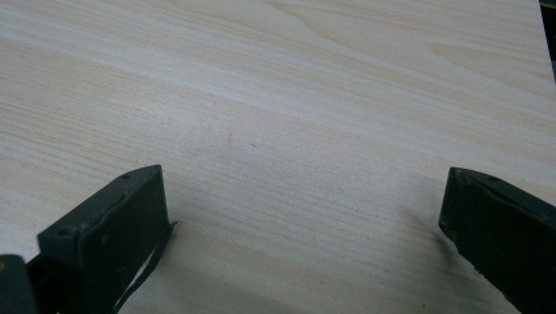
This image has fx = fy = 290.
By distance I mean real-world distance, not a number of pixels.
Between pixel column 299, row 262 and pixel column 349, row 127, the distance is 59 mm.
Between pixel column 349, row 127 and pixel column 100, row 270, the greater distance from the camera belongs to pixel column 349, row 127.
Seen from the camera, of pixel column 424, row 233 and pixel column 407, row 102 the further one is pixel column 407, row 102.
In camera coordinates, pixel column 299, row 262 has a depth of 95 mm.
